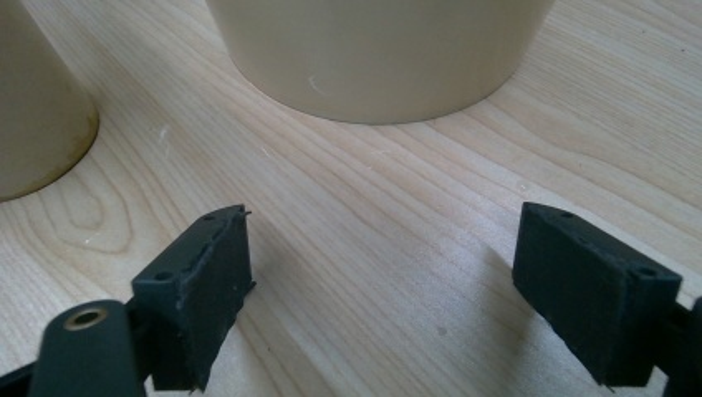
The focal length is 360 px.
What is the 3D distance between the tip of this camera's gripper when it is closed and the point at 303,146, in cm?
3.8

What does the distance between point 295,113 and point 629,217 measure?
0.381ft

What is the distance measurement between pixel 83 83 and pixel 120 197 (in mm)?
61

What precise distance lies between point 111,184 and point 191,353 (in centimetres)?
8.4

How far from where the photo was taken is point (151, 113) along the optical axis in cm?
13.4

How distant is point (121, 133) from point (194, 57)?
44 millimetres

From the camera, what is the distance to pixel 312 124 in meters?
0.131

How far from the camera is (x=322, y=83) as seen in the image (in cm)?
11.7

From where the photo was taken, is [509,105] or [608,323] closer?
[608,323]

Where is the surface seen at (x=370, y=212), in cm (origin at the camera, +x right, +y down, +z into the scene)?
(0.6, 0.5, 11.3)

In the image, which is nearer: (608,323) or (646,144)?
(608,323)

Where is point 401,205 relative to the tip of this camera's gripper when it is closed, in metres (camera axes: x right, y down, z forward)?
(0.007, -0.004, 0.002)

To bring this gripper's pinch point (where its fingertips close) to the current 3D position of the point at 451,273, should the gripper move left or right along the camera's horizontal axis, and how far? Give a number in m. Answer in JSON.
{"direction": "right", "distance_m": 0.020}

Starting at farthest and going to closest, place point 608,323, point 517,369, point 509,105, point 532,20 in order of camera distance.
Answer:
1. point 509,105
2. point 532,20
3. point 517,369
4. point 608,323

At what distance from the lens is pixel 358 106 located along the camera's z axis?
12.3 cm

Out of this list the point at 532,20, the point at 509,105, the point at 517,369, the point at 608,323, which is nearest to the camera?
the point at 608,323

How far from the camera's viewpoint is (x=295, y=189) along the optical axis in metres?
0.117

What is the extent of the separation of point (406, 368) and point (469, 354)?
0.66 inches

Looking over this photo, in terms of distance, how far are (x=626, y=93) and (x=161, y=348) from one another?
171 mm

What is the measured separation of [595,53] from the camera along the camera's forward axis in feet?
0.486

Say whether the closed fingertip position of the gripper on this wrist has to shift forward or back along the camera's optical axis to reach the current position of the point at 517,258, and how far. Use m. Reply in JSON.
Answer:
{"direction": "back", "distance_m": 0.021}

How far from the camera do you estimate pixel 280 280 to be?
0.102m

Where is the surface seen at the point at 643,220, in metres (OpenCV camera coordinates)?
(0.091, 0.007, 0.111)

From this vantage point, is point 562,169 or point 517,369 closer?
point 517,369

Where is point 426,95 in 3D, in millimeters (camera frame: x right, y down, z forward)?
(25, -34, 120)

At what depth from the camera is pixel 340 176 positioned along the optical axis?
120 millimetres

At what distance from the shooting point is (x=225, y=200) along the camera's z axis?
0.116m
